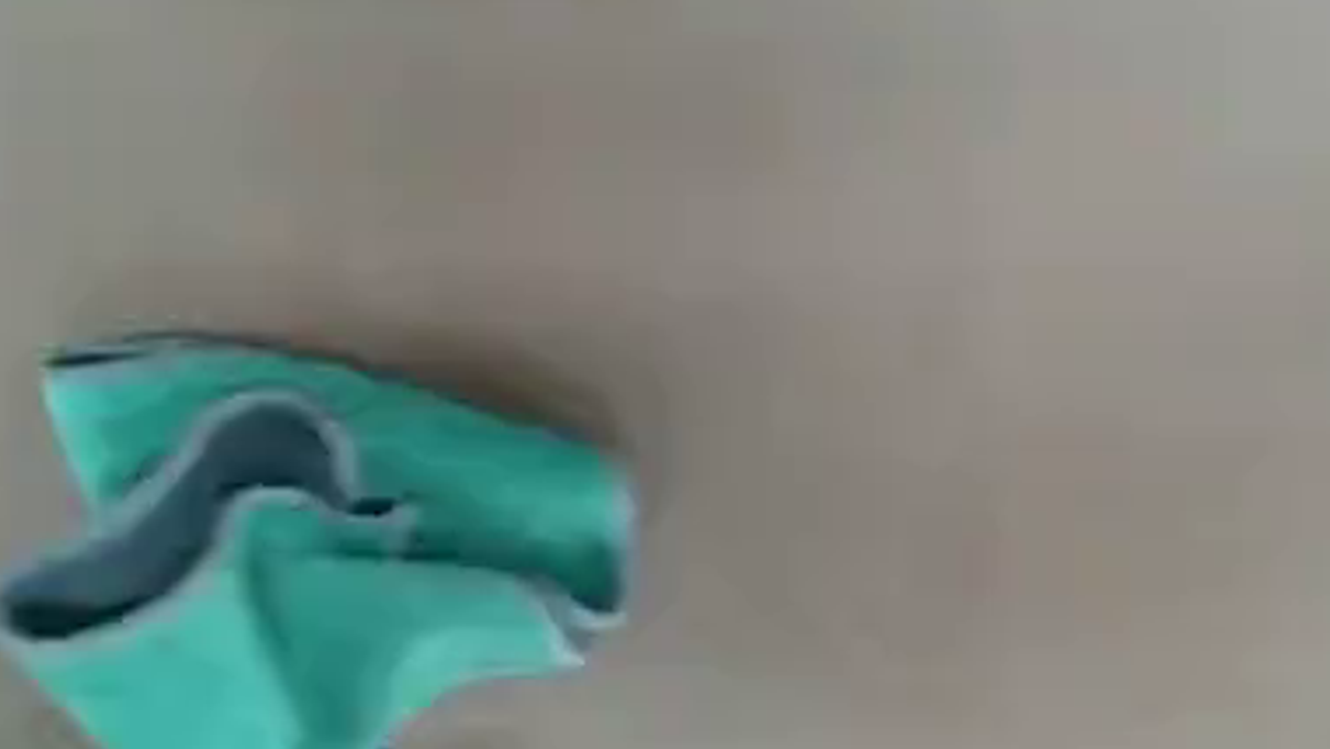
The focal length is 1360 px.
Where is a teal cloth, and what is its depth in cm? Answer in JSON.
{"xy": [320, 547], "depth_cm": 29.3}
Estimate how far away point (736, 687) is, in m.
0.379
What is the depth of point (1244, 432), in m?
0.353
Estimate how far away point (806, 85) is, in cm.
29.6
